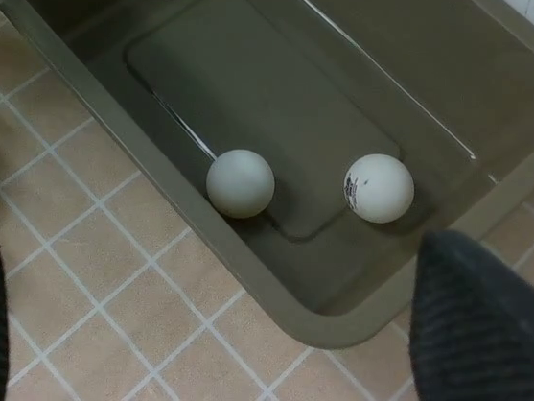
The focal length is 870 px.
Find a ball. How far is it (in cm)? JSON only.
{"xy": [239, 176], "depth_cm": 49.4}
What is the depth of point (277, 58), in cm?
57.9
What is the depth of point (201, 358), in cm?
47.5
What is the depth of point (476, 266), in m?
0.102
